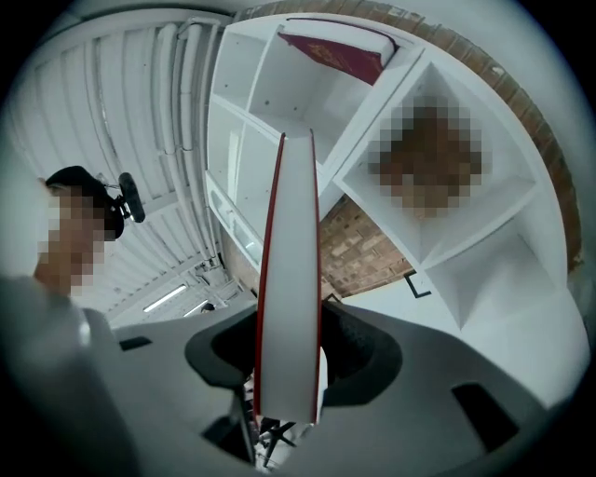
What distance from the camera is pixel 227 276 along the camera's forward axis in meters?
3.996

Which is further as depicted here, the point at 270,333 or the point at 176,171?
the point at 176,171

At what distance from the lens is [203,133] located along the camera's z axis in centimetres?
97.5

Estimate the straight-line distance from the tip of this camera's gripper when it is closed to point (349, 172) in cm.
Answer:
25.8

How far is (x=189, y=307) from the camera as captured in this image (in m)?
4.103

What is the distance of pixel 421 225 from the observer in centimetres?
34.1

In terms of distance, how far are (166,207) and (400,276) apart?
2.332 metres

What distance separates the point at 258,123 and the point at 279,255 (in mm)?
406

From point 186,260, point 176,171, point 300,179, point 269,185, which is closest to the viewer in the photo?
point 300,179

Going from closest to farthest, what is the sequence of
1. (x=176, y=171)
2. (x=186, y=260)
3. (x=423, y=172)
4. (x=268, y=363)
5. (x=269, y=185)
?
1. (x=268, y=363)
2. (x=423, y=172)
3. (x=269, y=185)
4. (x=176, y=171)
5. (x=186, y=260)

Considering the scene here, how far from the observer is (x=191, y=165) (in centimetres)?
108.6

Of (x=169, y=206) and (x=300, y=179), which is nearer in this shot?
(x=300, y=179)

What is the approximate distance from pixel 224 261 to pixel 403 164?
390.7cm

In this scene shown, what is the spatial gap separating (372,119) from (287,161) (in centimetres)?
18.6

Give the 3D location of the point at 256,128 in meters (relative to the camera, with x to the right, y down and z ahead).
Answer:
(-0.114, -0.301, 0.333)

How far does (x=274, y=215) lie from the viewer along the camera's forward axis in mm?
97

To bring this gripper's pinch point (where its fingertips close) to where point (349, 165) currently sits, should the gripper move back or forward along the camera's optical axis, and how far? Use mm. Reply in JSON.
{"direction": "forward", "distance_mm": 130}

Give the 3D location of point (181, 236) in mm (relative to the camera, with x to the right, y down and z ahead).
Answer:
(-2138, 14, 2181)

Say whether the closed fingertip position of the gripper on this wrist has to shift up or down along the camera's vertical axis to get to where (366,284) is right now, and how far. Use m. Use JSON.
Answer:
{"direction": "down", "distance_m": 0.227}

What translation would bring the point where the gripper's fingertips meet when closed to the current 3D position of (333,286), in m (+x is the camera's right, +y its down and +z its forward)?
(0.264, 0.304, 0.832)

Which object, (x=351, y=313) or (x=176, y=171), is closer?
(x=351, y=313)

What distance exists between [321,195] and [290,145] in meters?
0.211

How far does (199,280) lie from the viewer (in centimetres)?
377.9

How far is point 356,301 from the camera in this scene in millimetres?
724

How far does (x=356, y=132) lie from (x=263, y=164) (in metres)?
0.454

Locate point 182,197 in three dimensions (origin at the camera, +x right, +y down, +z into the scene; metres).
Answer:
(-1.276, -0.416, 1.288)

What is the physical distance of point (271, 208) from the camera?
99mm
